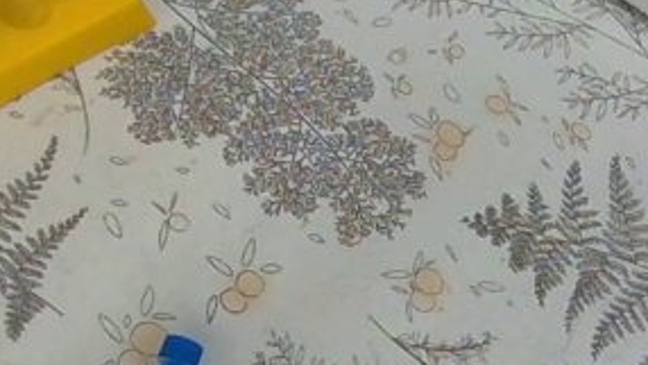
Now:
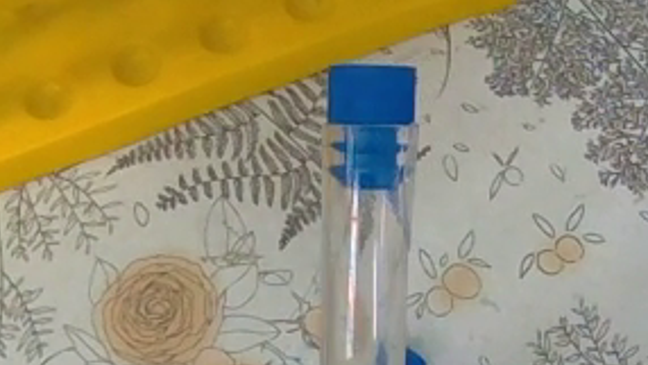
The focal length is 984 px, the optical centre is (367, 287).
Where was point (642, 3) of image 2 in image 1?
[265, 33]
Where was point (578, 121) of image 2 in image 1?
[230, 156]
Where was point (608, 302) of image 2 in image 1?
[298, 328]
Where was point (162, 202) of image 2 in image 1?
out of view
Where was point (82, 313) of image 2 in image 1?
out of view
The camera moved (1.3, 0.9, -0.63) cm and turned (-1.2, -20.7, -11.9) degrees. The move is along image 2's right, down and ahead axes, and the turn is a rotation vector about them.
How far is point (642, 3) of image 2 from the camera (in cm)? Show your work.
In image 1: (265, 33)
Lens distortion: small
Without the rotation = (265, 33) rotated by (1.2, 20.7, 11.9) degrees = (685, 22)
Shift in x = 685 − 642 = 43 px
Pixels from centre = 685 − 367 = 318 px
Depth = (focal length × move right − pixels from centre × move ahead) ÷ shift = (984 × 1.3 − 318 × (-0.63)) ÷ 43 = (1279.2 − (-200.34)) ÷ 43 = 1479.54 ÷ 43 = 34.4 cm
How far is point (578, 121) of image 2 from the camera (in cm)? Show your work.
In image 1: (230, 156)
Lens distortion: small
Without the rotation = (230, 156) rotated by (1.2, 20.7, 11.9) degrees = (621, 144)
Shift in x = 621 − 578 = 43 px
Pixels from centre = 621 − 367 = 254 px
Depth = (focal length × move right − pixels from centre × move ahead) ÷ shift = (984 × 1.3 − 254 × (-0.63)) ÷ 43 = (1279.2 − (-160.02)) ÷ 43 = 1439.22 ÷ 43 = 33.5 cm
